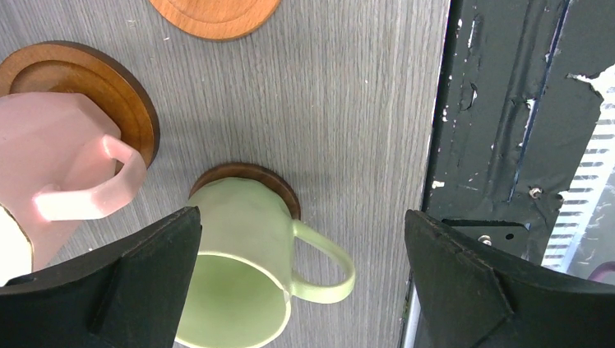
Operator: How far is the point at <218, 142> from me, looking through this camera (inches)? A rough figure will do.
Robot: 10 in.
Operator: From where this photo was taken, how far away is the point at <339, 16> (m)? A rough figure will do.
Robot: 0.21 m.
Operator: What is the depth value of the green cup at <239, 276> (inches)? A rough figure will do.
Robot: 11 in.
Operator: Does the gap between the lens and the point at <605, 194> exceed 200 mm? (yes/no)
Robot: Yes.
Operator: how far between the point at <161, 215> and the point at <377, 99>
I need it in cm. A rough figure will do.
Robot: 20 cm.
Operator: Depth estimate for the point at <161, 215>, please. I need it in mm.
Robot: 297 mm.
